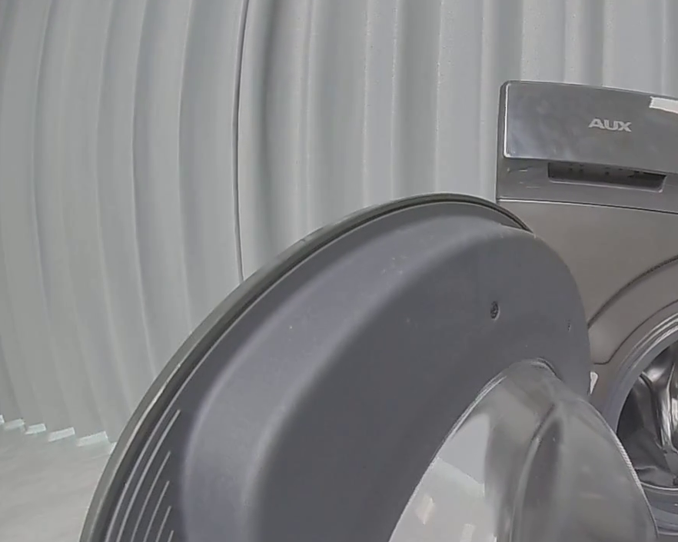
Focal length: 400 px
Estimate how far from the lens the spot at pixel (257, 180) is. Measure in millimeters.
Roughly 1058 millimetres.

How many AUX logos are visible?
There is one AUX logo visible.

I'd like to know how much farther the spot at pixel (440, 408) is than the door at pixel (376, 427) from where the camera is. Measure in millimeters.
Around 24 millimetres deeper.

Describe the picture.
A grey front-loading appliance stands with its round door swung open toward the camera, in front of pale, ridged vertical folds.

